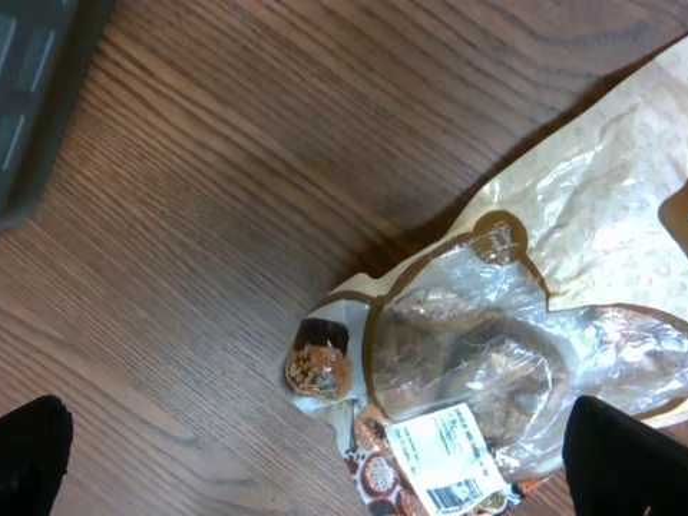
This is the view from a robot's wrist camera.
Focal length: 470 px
How far into the scene is point x=512, y=367, counting from the camera? A rough figure will do.
20 cm

How far into the scene is point x=215, y=281, counting from the camera? A rough figure will do.
24 cm

How far into the scene is point x=685, y=407, counting from the camera? A rough figure will do.
21 cm

How far into the scene is point x=26, y=443, counting from the camera? A rough figure will do.
7 cm

How far into the scene is point x=680, y=265, counting from the camera? A rough figure will do.
18 cm

How far into the scene is point x=433, y=344, counting from the camera? A rough figure will do.
21 cm

Give me the range from the camera to point x=457, y=443. A rough figure will do.
21 cm

